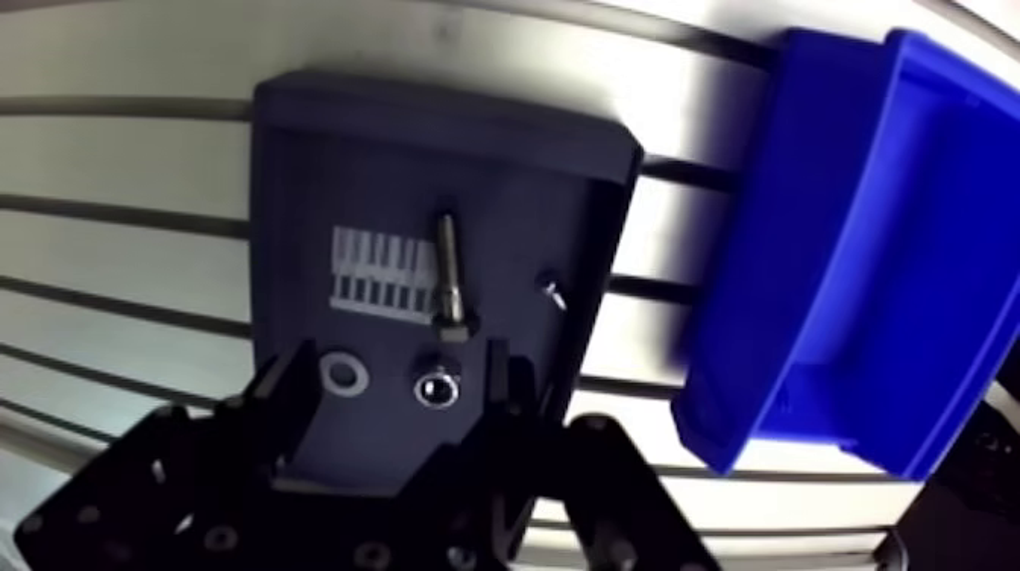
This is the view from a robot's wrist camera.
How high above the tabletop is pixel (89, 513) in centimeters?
around 15.0 cm
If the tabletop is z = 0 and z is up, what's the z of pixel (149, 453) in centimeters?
around 12.7 cm
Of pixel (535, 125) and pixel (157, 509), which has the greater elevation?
pixel (157, 509)
